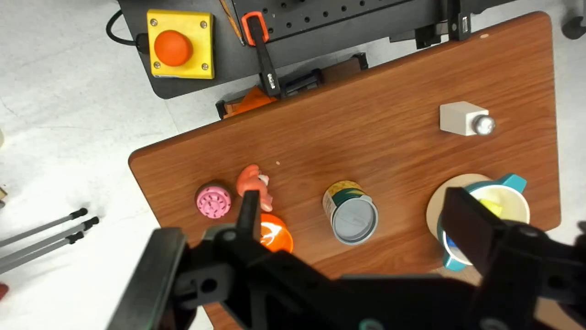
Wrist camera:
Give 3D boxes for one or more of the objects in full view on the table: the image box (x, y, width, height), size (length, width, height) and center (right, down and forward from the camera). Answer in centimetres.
- white pepper grinder: [440, 101, 56, 35], [3.7, 3.5, 7.9], [22.2, -6.3, 44.2] cm
- tin can: [322, 181, 56, 64], [7.7, 6.4, 6.7], [8.0, 6.3, 47.7] cm

